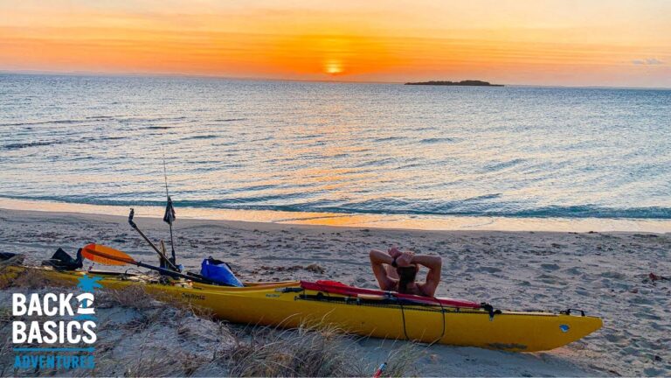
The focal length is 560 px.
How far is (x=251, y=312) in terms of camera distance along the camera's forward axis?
6289 millimetres

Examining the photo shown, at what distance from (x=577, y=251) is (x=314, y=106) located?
53.4m

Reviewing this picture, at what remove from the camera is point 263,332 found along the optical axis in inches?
239

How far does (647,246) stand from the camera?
422 inches

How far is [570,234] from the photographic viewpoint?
11680 mm

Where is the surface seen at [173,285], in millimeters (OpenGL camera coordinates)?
(-1897, -1130, -6535)

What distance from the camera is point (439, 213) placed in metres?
14.1

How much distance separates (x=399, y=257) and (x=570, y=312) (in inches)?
92.0

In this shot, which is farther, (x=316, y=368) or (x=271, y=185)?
(x=271, y=185)

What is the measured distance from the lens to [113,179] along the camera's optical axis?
57.2ft

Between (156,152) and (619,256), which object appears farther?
(156,152)

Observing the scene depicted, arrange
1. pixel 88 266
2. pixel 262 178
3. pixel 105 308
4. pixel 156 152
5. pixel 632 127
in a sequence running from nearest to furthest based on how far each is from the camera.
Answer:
1. pixel 105 308
2. pixel 88 266
3. pixel 262 178
4. pixel 156 152
5. pixel 632 127

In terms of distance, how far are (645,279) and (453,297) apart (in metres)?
3.16

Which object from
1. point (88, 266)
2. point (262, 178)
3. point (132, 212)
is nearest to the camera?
point (132, 212)

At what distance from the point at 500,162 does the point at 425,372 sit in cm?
1831

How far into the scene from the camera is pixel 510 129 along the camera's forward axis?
127ft

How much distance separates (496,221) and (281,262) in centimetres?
636

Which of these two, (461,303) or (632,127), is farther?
(632,127)

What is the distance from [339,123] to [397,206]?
82.1 ft

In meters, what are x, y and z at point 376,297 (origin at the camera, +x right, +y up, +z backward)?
(0.45, -1.19, -6.15)

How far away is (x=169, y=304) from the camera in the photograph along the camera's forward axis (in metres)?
5.84

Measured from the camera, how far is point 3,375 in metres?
4.22

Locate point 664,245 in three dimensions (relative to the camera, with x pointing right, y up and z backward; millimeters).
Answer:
(6385, -1094, -10836)
